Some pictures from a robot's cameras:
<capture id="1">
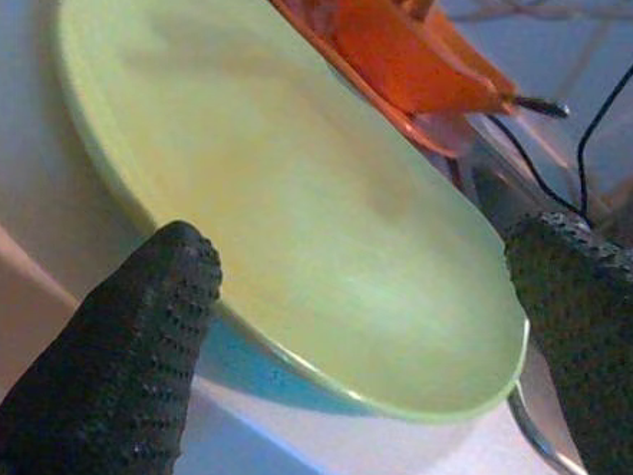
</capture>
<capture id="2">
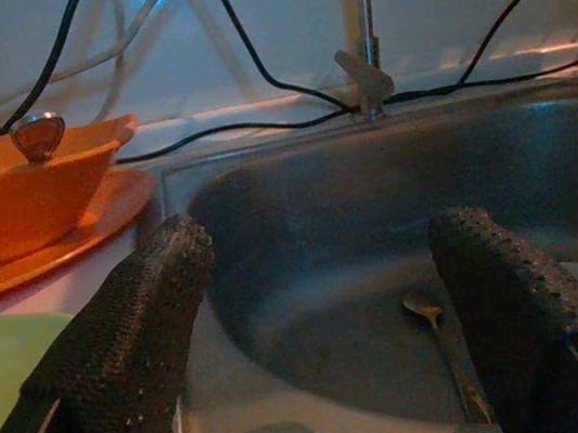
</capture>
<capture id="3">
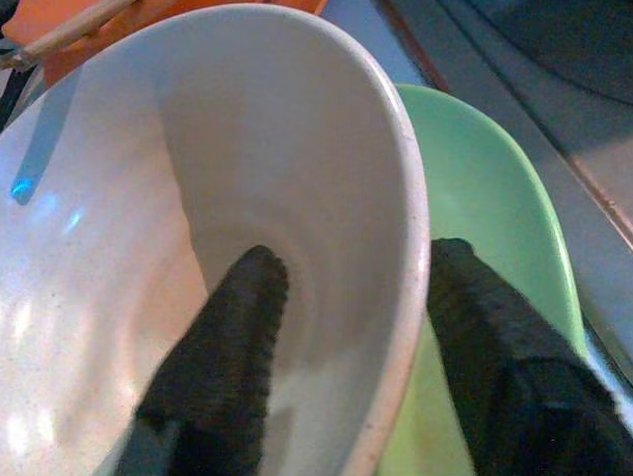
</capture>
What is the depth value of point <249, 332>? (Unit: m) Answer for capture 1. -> roughly 0.144 m
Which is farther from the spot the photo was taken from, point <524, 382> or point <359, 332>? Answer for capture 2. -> point <359, 332>
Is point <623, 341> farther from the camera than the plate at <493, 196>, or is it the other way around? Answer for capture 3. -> the plate at <493, 196>
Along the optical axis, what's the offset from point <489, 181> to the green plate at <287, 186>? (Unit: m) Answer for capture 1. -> roughly -0.295 m
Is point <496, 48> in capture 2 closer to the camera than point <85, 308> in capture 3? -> nope
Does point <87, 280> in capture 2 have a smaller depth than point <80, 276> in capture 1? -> nope
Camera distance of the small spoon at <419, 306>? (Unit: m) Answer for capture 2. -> roughly 0.436 m
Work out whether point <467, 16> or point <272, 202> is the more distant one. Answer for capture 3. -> point <467, 16>
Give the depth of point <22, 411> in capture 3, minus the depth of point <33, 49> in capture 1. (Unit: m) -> -0.041 m
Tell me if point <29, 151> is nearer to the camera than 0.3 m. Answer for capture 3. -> yep
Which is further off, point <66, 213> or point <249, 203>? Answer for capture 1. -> point <249, 203>
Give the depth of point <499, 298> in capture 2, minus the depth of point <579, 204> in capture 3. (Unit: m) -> -0.051 m
